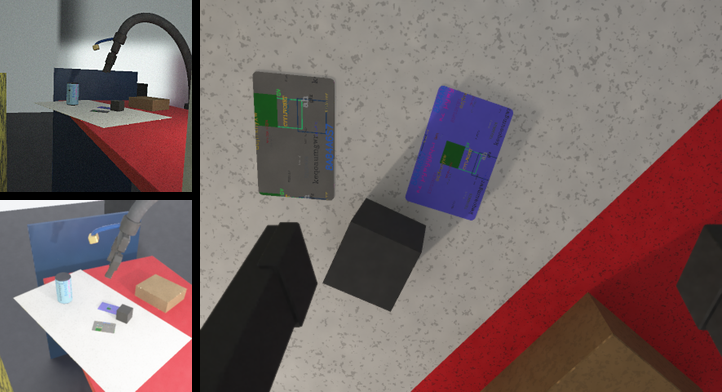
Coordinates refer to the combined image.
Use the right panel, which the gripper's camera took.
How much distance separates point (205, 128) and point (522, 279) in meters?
0.25

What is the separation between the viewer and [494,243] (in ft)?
1.05

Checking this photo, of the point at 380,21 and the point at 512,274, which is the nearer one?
the point at 380,21

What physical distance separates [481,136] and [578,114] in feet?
0.23

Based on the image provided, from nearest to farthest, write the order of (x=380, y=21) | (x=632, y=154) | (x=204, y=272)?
(x=380, y=21), (x=632, y=154), (x=204, y=272)

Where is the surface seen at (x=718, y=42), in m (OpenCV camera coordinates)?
(0.171, -0.102, 0.279)

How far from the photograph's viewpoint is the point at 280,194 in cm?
30.4

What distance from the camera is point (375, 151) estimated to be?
0.30 metres

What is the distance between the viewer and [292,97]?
284 millimetres

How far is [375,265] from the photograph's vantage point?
0.884 feet

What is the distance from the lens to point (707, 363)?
0.36 meters

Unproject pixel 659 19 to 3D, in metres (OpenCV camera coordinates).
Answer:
(0.130, -0.115, 0.275)

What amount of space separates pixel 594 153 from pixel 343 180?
0.595 feet

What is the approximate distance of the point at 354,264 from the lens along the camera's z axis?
269 millimetres

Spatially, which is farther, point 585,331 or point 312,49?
point 585,331

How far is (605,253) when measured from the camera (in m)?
0.32
